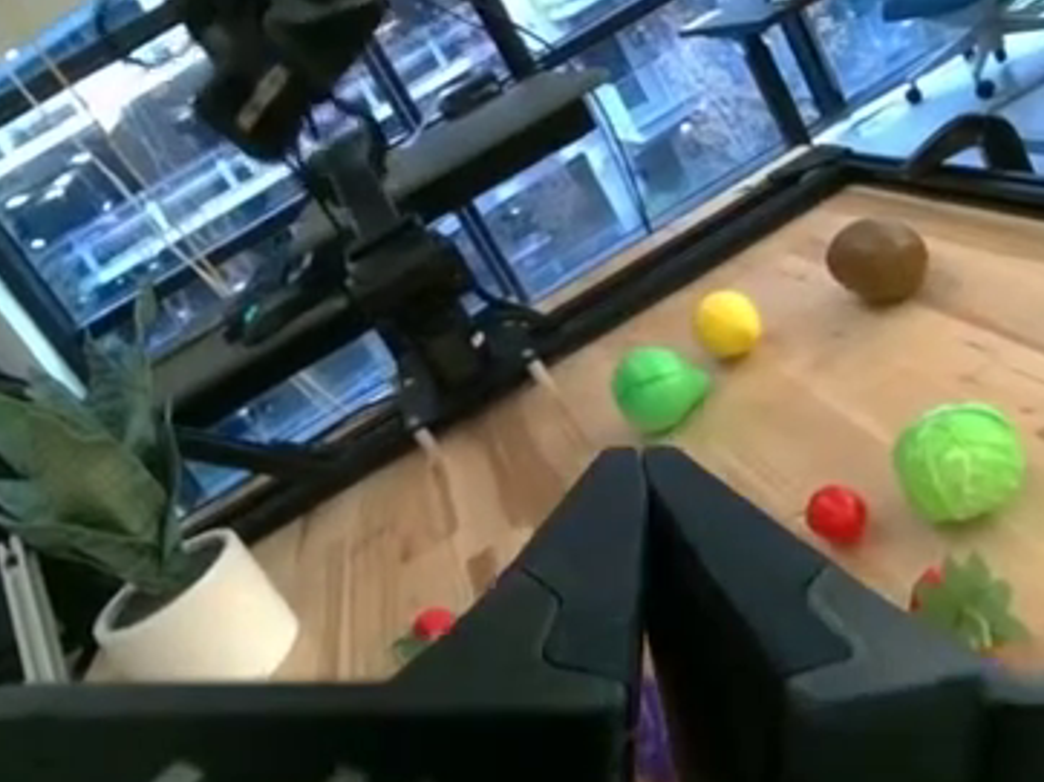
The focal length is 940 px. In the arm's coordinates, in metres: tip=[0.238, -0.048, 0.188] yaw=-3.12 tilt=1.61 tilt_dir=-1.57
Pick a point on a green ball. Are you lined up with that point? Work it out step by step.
Green ball: at (961, 463)
Where the gripper would land if lowered vertically: below the image
Offset right in the image ≈ 0.076 m
Offset up in the image ≈ 0.230 m
Image right, in the arm's axes = (cos(yaw), sin(yaw)) = (cos(-3.12), sin(-3.12)) = (-1.000, -0.022)
Image up, in the arm's axes = (-sin(yaw), cos(yaw)) = (0.022, -1.000)
Move = offset right * image right + offset up * image up = 0.076 * (-1.000, -0.022) + 0.230 * (0.022, -1.000) = (-0.071, -0.232) m
Goal = tip + move = (0.238, -0.048) + (-0.071, -0.232) = (0.167, -0.280) m
Length of the move = sqrt((-0.071)^2 + (-0.232)^2) = 0.243 m
Lined up (within 0.02 m)? 0.243 >= 0.02, so no
